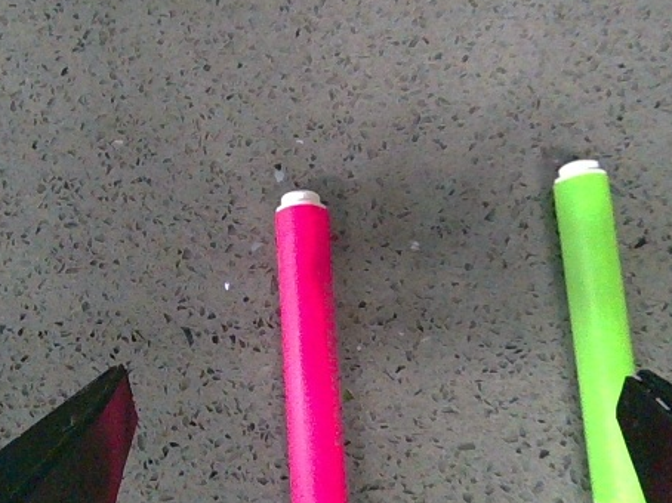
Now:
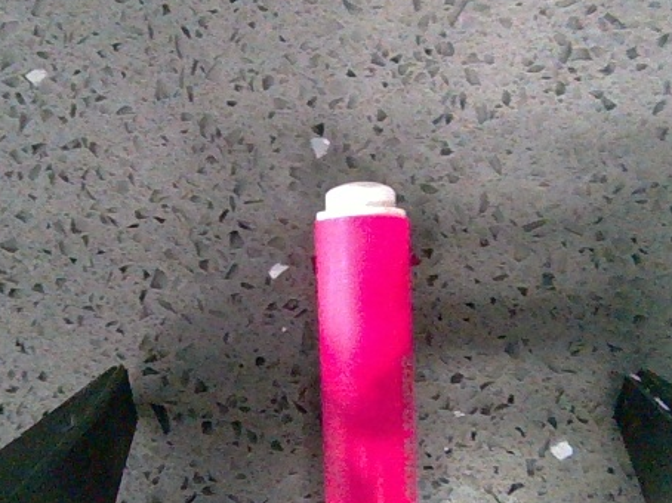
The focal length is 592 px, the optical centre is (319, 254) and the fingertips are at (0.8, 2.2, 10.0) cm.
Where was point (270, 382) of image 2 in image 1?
[252, 311]
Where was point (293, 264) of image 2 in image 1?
[264, 242]
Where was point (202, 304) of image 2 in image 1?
[212, 267]
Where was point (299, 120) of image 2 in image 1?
[267, 162]
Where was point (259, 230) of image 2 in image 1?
[245, 223]
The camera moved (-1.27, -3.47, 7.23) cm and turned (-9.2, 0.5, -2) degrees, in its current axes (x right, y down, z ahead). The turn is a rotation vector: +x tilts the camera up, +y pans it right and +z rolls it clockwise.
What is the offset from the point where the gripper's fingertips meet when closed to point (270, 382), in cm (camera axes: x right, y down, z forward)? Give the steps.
Same point in image 1: (252, 311)
Lens distortion: small
Corrected for the turn = (252, 311) rotated by (9.2, -0.5, 2) degrees = (247, 213)
Disparity in y = 213 - 382 = -169 px
Pixels from centre = 213 - 254 = -41 px
Depth = (focal length × move down - pixels from centre × move ahead) / disparity = (592 × (-3.47) - (-41) × 7.23) / (-169) = (-2054.24 - (-296.43)) / (-169) = -1757.81 / (-169) = 10.4 cm
Right of the camera = (x - centre x) × depth / focal length = (270 - 319) × 10.4 / 592 = -0.9 cm
Down from the camera = (y - centre y) × depth / focal length = (382 - 254) × 10.4 / 592 = 2.2 cm
From the fingertips = (right, down, depth) - fingertips = (-0.9, 2.2, 10.4) - (0.8, 2.2, 10.0) = (-1.7, 0.0, 0.4) cm
Would the fingertips close on that exact spot? yes
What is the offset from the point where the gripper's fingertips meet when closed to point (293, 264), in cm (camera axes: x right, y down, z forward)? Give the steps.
Same point in image 1: (264, 242)
Lens distortion: small
Corrected for the turn = (264, 242) rotated by (9.2, -0.5, 2) degrees = (260, 144)
Disparity in y = 144 - 264 = -120 px
Pixels from centre = 144 - 254 = -110 px
Depth = (focal length × move down - pixels from centre × move ahead) / disparity = (592 × (-3.47) - (-110) × 7.23) / (-120) = (-2054.24 - (-795.3)) / (-120) = -1258.94 / (-120) = 10.5 cm
Right of the camera = (x - centre x) × depth / focal length = (293 - 319) × 10.5 / 592 = -0.5 cm
Down from the camera = (y - centre y) × depth / focal length = (264 - 254) × 10.5 / 592 = 0.2 cm
From the fingertips = (right, down, depth) - fingertips = (-0.5, 0.2, 10.5) - (0.8, 2.2, 10.0) = (-1.3, -2.0, 0.5) cm
Would the fingertips close on that exact spot? maybe
